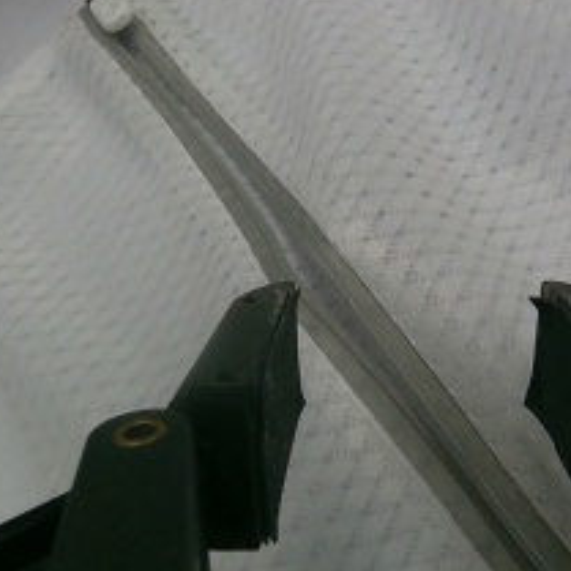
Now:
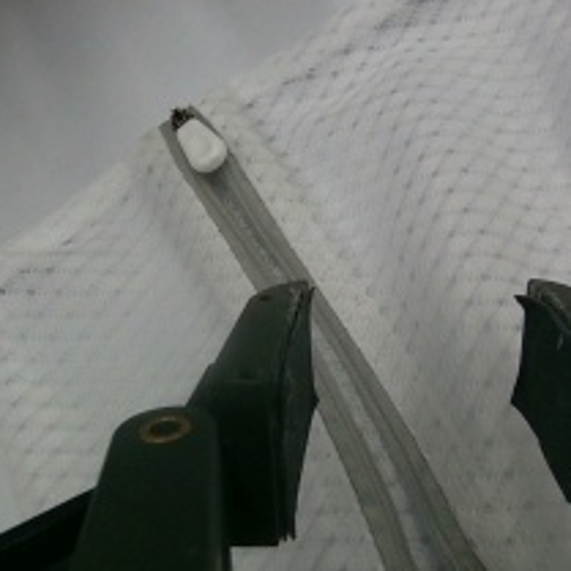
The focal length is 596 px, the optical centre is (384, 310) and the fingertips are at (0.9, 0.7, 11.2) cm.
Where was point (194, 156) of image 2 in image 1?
[103, 17]
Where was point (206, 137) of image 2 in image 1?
[112, 2]
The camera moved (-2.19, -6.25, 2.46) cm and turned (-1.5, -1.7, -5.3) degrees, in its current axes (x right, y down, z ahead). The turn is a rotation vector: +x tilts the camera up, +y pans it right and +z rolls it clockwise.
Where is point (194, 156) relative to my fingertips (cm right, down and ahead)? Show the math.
In image 1: (103, 17)
Lens distortion: small
With the camera's turn undone = (103, 17) rotated by (1.5, 1.7, 5.3) degrees = (149, -23)
Disparity in y = -23 - 156 = -179 px
Pixels from centre = -23 - 310 = -333 px
Depth = (focal length × move down - pixels from centre × move ahead) / disparity = (596 × (-6.25) - (-333) × 2.46) / (-179) = (-3725 - (-819.18)) / (-179) = -2905.82 / (-179) = 16.2 cm
Right of the camera = (x - centre x) × depth / focal length = (194 - 384) × 16.2 / 596 = -5.2 cm
Down from the camera = (y - centre y) × depth / focal length = (156 - 310) × 16.2 / 596 = -4.2 cm
Offset = (right, down, depth) - fingertips = (-5.2, -4.2, 16.2) - (0.9, 0.7, 11.2) = (-6.1, -4.9, 5.0) cm
Between the fingers? no
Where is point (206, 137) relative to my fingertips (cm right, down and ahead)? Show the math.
In image 1: (112, 2)
Lens distortion: small
With the camera's turn undone = (112, 2) rotated by (1.5, 1.7, 5.3) degrees = (160, -37)
Disparity in y = -37 - 137 = -174 px
Pixels from centre = -37 - 310 = -347 px
Depth = (focal length × move down - pixels from centre × move ahead) / disparity = (596 × (-6.25) - (-347) × 2.46) / (-174) = (-3725 - (-853.62)) / (-174) = -2871.38 / (-174) = 16.5 cm
Right of the camera = (x - centre x) × depth / focal length = (206 - 384) × 16.5 / 596 = -4.9 cm
Down from the camera = (y - centre y) × depth / focal length = (137 - 310) × 16.5 / 596 = -4.8 cm
Offset = (right, down, depth) - fingertips = (-4.9, -4.8, 16.5) - (0.9, 0.7, 11.2) = (-5.8, -5.5, 5.3) cm
Between the fingers? no
